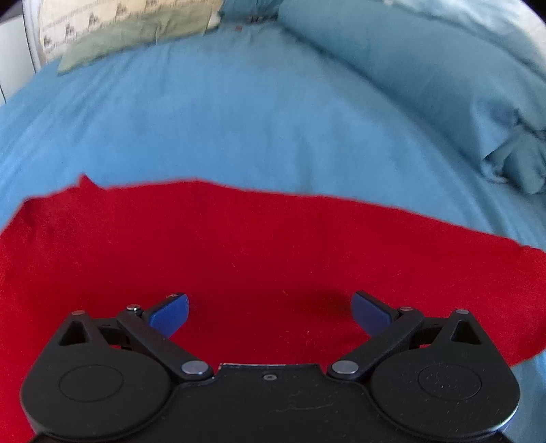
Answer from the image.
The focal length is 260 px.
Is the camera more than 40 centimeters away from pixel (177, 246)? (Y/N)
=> N
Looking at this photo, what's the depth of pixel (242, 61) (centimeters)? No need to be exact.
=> 40 centimeters
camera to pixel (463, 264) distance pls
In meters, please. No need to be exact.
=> 0.15 meters
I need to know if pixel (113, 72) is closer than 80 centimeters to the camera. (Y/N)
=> Y
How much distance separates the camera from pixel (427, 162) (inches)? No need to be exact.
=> 9 inches
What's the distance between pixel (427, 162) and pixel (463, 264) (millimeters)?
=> 120 millimeters
